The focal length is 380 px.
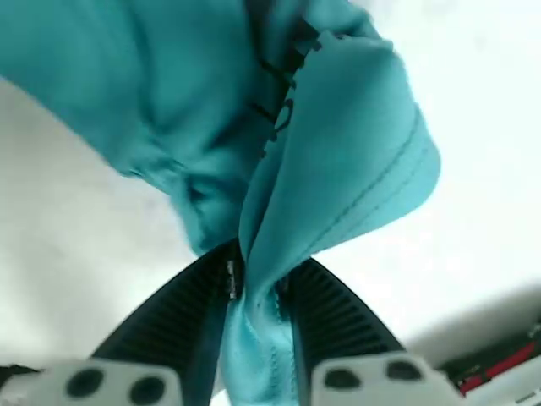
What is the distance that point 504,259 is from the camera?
223mm

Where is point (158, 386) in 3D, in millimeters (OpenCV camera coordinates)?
(-22, 34, 71)

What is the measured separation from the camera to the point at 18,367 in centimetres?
25.6

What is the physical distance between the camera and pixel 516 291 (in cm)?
23.3

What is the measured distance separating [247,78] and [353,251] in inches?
4.44

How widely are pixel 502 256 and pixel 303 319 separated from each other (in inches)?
6.90

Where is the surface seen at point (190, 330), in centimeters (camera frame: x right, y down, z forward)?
(-2.1, 3.1, 9.2)

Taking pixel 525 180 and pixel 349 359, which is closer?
pixel 349 359

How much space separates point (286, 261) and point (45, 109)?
14.6 centimetres

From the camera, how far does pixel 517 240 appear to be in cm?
21.7

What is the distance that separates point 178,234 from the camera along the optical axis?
0.215 metres

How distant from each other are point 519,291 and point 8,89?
299 mm

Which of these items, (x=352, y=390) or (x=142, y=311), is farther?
(x=142, y=311)

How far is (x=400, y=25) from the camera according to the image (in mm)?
169

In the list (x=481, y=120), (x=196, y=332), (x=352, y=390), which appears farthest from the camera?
(x=481, y=120)

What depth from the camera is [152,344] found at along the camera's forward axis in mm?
86

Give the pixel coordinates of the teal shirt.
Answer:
[338,160]

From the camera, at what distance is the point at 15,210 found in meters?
0.208
